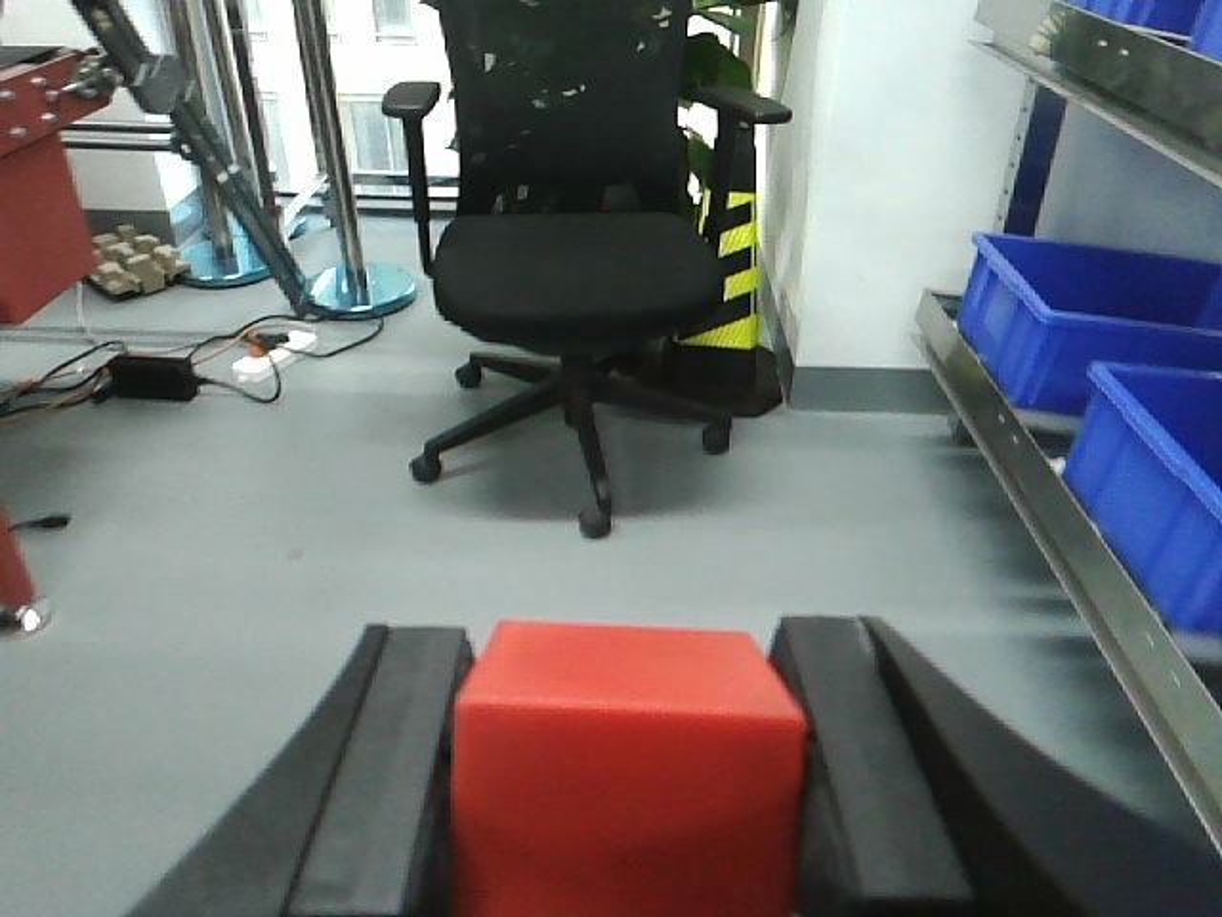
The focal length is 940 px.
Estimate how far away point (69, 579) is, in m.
1.61
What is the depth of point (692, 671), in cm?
9.8
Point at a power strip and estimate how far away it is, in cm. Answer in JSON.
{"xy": [252, 367], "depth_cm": 218.6}
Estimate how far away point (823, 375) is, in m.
2.04
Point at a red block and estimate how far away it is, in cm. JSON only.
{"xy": [631, 759], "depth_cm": 9.0}
